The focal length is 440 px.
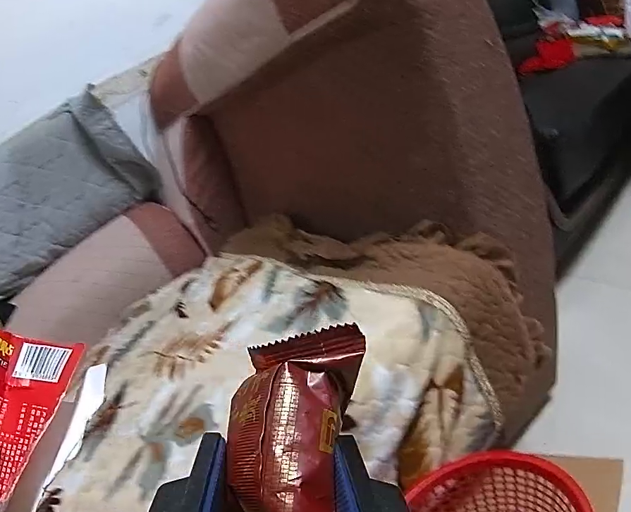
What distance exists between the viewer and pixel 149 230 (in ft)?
3.353

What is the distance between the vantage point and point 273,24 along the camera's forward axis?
0.553m

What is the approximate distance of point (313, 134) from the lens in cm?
70.7

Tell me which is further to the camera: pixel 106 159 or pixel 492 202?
pixel 106 159

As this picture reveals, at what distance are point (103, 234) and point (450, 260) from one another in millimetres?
870

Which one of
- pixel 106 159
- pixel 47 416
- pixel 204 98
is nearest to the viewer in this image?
pixel 47 416

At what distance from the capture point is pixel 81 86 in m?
1.120

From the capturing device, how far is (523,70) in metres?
1.679

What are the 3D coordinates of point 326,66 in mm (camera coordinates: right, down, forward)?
(21, -282, 597)

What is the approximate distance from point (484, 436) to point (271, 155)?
0.647m

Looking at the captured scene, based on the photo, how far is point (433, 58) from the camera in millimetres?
460

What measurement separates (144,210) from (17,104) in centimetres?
56.0

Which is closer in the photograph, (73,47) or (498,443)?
(498,443)

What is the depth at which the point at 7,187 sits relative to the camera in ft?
2.971

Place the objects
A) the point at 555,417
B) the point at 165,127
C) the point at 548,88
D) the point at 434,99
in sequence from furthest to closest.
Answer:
the point at 548,88 → the point at 165,127 → the point at 555,417 → the point at 434,99

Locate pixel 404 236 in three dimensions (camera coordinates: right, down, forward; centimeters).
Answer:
(12.3, -2.9, 59.4)

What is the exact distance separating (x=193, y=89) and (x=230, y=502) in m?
0.928

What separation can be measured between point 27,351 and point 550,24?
2.514 m

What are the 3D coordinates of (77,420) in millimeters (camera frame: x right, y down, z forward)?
(-89, 59, 136)

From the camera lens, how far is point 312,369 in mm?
119

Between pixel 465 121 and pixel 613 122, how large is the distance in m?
1.054

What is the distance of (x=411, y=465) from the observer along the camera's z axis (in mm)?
409

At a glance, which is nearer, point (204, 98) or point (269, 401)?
point (269, 401)
